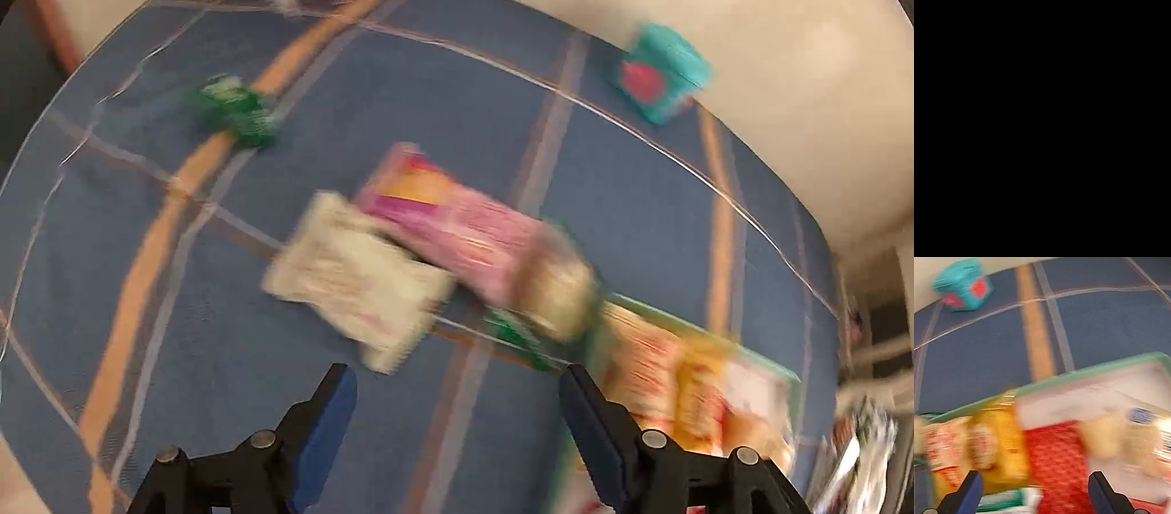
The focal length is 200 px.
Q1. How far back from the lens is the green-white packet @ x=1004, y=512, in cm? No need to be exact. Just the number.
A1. 14

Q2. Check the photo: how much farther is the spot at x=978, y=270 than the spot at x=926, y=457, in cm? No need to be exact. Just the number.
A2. 11

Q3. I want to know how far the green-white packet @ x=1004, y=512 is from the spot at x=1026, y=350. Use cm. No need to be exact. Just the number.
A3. 20

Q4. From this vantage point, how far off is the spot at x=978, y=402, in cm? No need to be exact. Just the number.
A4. 21

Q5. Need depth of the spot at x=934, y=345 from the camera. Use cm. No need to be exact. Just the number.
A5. 33

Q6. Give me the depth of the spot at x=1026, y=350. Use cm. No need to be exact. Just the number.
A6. 28

